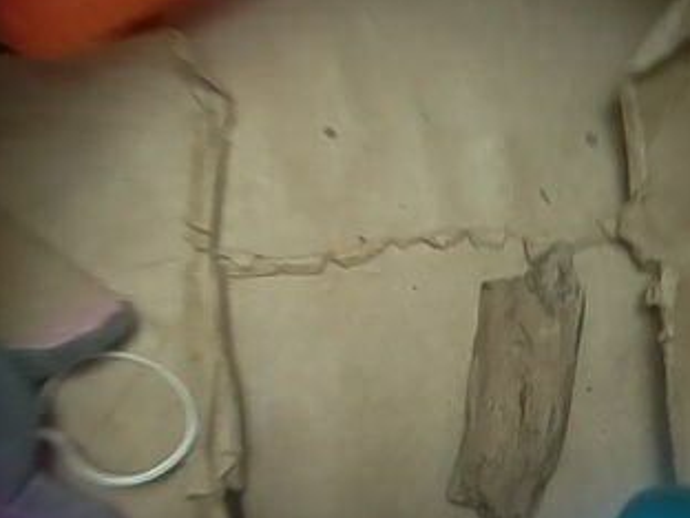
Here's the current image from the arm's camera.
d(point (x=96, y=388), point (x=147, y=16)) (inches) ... 4
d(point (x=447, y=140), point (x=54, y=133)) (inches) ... 4
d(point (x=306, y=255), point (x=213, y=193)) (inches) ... 1
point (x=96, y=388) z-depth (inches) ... 7
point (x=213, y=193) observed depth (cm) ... 18
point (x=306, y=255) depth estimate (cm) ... 18
